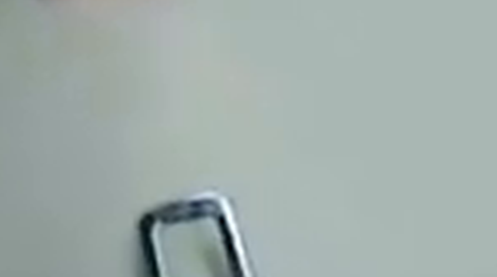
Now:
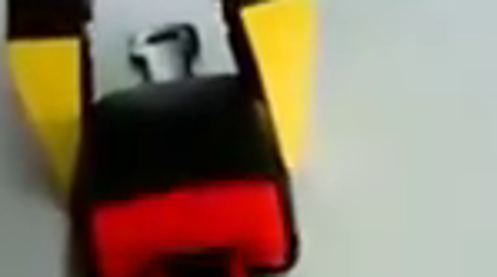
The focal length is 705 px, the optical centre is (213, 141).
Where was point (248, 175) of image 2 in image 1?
out of view
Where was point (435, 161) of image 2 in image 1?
out of view
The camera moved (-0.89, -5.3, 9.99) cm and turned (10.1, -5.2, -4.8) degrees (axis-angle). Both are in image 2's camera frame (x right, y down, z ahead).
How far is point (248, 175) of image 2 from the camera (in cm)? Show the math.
In image 1: out of view, so can't triangulate
Depth ≈ 15.6 cm
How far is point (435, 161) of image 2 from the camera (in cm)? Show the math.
In image 1: out of view, so can't triangulate
Depth ≈ 20.7 cm
